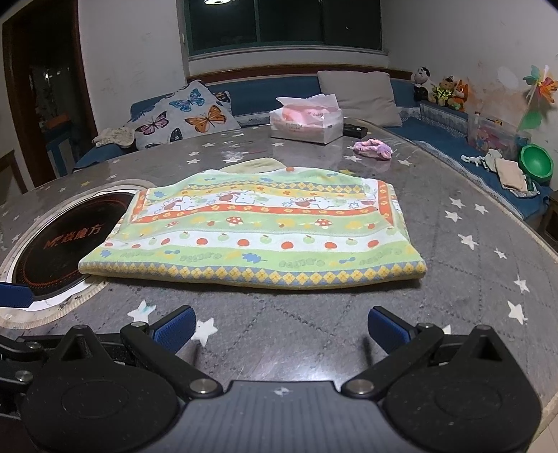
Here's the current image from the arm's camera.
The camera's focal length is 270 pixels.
Question: Give an estimate of the distance between the surface at <164, 281> and the surface at <145, 252>. Roughly is fine.
Answer: Approx. 31 millimetres.

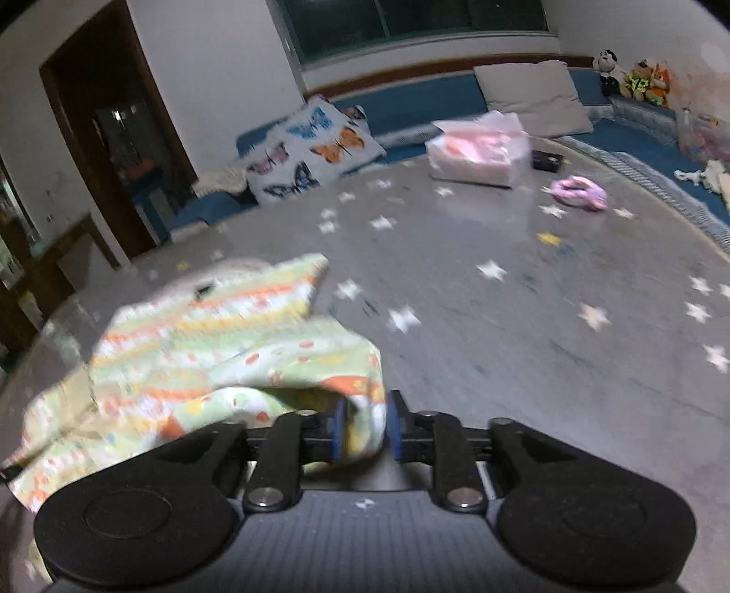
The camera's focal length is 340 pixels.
Question: Give an estimate of the distance between the surface at <138, 432> and the surface at <439, 388>. Roughly is fine.
Answer: Approx. 243 millimetres.

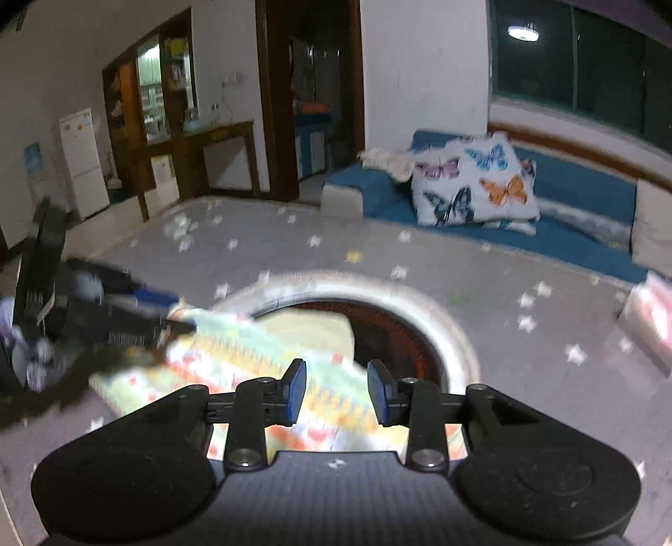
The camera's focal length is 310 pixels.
Question: Give an estimate of the distance between the surface at <537, 276> and the surface at <535, 166>. Roughly is fine.
Answer: Approx. 1358 millimetres.

